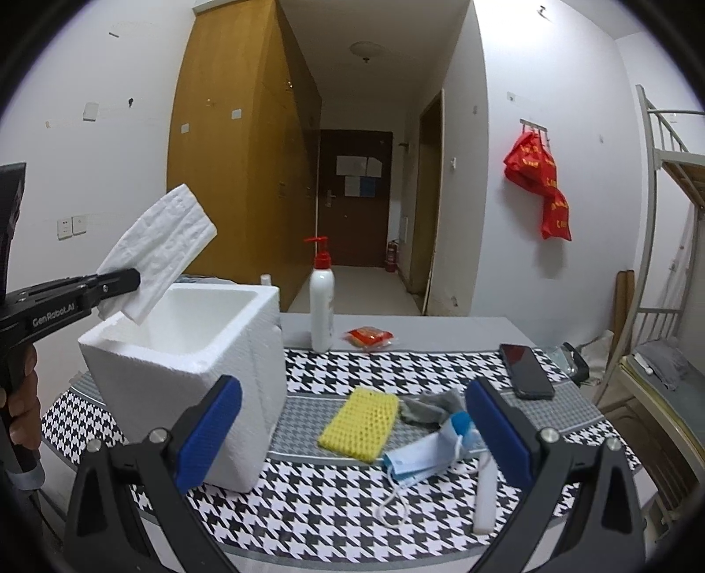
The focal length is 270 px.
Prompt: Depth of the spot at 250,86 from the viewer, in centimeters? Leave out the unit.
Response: 108.2

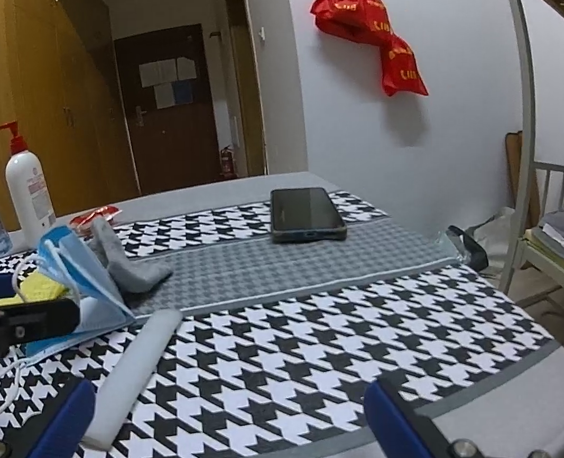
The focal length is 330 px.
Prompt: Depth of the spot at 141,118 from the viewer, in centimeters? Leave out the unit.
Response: 344.5

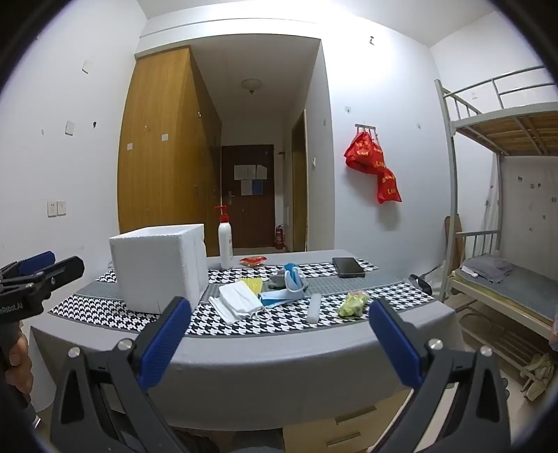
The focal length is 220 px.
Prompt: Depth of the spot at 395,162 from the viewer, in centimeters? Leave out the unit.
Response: 160.9

